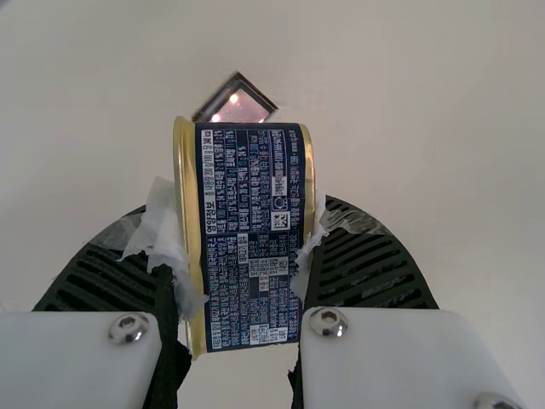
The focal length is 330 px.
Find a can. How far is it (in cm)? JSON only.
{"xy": [244, 175], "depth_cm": 10.7}
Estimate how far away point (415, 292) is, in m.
0.09
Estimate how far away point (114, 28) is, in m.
0.30
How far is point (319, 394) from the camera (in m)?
0.06
